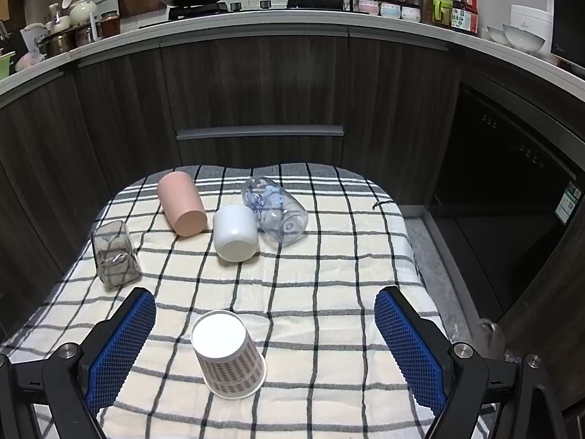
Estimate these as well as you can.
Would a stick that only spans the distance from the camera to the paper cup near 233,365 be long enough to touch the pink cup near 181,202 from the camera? No.
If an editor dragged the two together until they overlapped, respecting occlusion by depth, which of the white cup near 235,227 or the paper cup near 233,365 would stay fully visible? The paper cup.
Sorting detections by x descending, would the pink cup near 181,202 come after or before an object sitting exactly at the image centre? After.
